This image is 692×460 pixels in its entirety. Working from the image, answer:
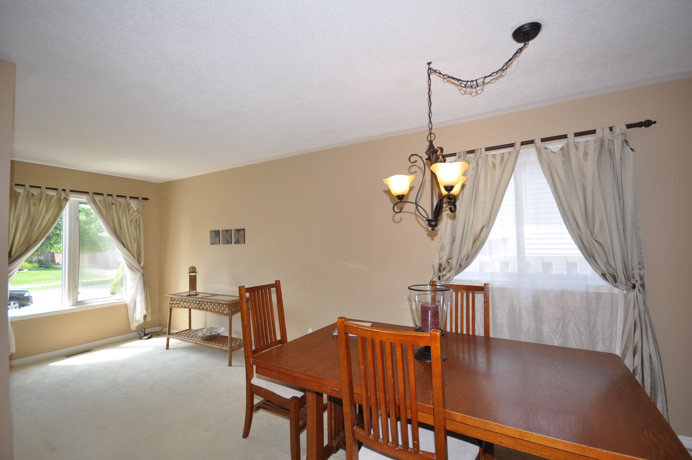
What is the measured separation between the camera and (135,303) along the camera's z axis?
5.13 metres

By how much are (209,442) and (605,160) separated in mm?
3679

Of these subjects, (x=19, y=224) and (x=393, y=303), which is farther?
(x=19, y=224)

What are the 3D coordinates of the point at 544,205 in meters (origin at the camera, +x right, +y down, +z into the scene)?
(1.68, -0.21, 2.71)

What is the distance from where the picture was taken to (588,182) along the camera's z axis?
250 centimetres

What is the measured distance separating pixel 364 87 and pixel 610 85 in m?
1.87

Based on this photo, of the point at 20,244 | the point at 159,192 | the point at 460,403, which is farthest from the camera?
the point at 159,192

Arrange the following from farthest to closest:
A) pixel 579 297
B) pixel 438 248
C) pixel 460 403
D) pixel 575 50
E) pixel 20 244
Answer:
pixel 20 244
pixel 438 248
pixel 579 297
pixel 575 50
pixel 460 403

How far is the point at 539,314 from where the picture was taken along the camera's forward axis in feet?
8.73

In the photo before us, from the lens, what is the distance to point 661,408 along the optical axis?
86.1 inches

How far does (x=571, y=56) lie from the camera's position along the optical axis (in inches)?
80.4

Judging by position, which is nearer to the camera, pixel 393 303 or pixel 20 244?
pixel 393 303

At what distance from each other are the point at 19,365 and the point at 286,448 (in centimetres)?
401

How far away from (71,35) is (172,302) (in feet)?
12.0

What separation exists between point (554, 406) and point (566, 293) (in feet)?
5.49

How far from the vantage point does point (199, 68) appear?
2117mm

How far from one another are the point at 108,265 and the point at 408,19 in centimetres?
550

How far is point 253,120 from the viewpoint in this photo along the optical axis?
303cm

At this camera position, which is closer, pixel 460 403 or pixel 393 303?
pixel 460 403

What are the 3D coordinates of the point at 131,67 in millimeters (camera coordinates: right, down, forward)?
(-1403, -1062, 2082)

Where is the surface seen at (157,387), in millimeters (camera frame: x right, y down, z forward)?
(-1934, 1617, 3268)

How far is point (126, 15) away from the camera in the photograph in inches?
63.8

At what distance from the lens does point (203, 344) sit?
4.08 metres
